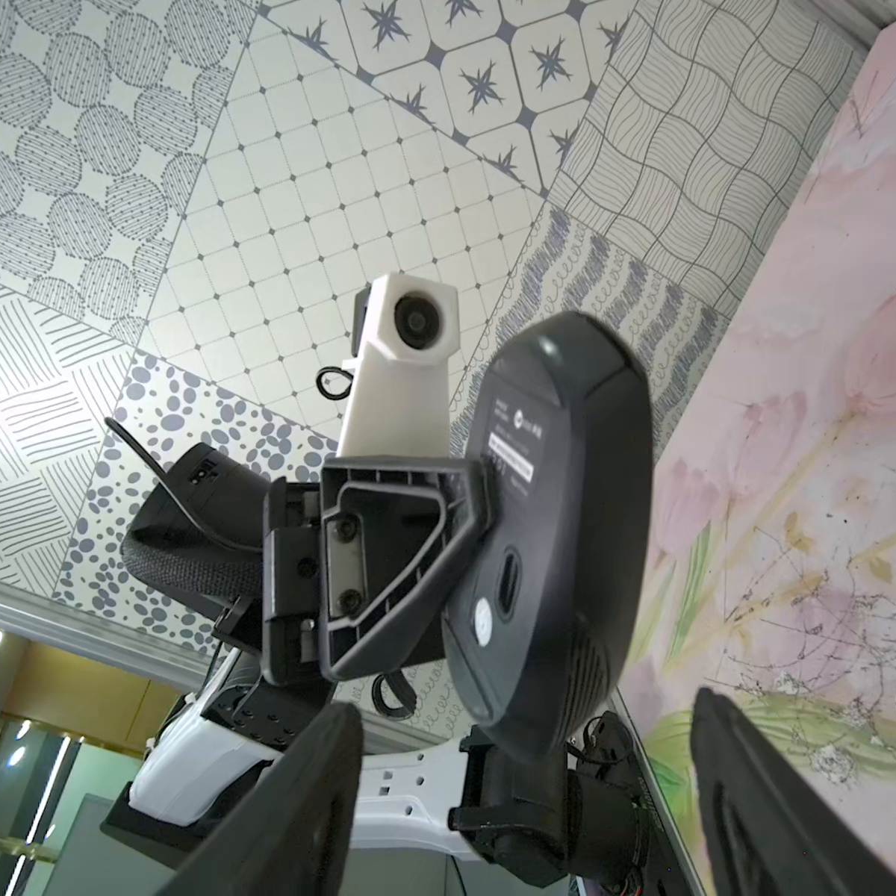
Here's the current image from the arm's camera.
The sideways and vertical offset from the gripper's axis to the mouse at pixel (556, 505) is 0.6 centimeters right and 3.3 centimeters up.
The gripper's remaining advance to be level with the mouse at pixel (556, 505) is 1.9 centimeters.
